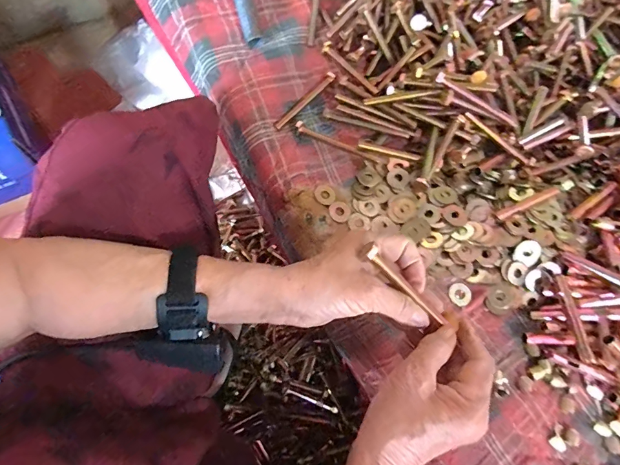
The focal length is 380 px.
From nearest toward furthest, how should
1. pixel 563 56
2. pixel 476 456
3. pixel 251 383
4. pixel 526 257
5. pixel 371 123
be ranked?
1. pixel 476 456
2. pixel 526 257
3. pixel 371 123
4. pixel 563 56
5. pixel 251 383

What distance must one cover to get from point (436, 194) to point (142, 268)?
0.318 m

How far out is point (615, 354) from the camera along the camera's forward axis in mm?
381

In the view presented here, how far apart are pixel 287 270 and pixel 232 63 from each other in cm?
30.2

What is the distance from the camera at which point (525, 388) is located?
0.375 meters

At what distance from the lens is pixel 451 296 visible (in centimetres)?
40.9

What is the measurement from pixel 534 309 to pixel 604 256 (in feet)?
0.298

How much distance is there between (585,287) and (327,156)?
0.306 m

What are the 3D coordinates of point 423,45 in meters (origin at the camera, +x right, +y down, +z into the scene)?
(0.140, -0.230, 0.473)

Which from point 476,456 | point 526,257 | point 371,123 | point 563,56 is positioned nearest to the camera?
point 476,456

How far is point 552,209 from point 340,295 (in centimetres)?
29.5

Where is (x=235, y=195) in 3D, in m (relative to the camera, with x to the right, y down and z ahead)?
(-0.170, -0.085, 0.875)

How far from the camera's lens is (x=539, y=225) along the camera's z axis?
0.417m

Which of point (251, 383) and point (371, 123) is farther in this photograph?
point (251, 383)

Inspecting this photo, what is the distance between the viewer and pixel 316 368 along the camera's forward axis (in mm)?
694

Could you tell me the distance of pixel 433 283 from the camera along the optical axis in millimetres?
414

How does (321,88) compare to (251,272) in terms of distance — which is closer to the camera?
(251,272)

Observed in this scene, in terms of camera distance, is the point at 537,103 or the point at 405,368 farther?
the point at 537,103

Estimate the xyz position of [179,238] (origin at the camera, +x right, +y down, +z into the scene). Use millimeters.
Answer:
(-116, 6, 341)

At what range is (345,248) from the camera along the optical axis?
1.002ft

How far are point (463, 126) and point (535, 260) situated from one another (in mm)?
168

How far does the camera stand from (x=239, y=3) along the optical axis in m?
0.471

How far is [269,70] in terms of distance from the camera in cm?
46.7
